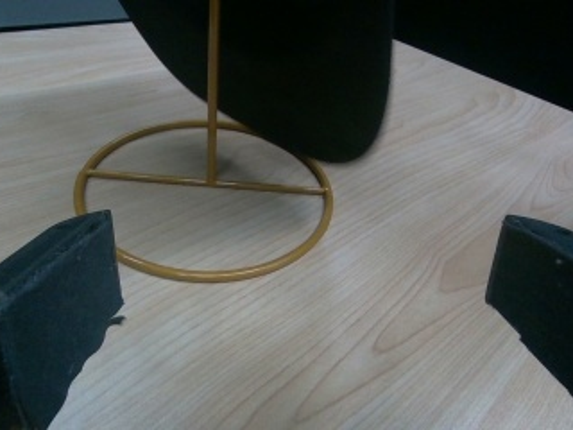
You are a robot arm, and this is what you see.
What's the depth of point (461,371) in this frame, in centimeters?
roughly 17.6 cm
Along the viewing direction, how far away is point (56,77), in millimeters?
roughly 334 mm
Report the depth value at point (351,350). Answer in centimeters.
roughly 17.5 cm
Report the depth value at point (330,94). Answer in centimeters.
roughly 17.7 cm
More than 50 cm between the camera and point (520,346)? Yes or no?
no
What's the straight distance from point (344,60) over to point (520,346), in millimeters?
roughly 158 mm
